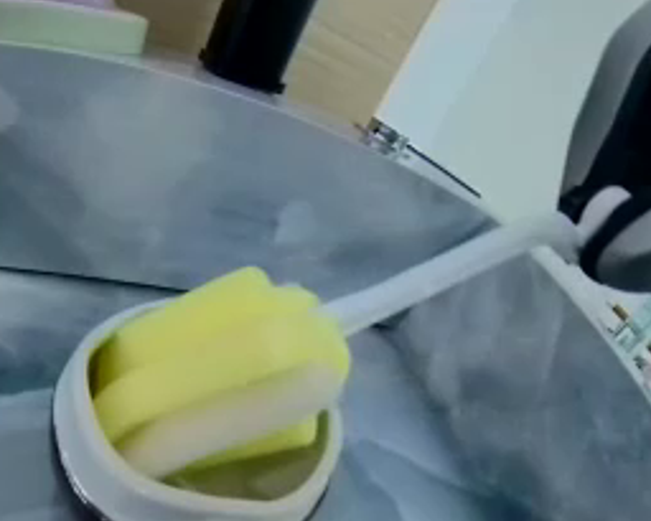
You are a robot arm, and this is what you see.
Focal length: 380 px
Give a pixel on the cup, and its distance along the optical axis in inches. (x=75, y=466), 3.2 inches
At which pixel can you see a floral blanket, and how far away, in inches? can't see any floral blanket
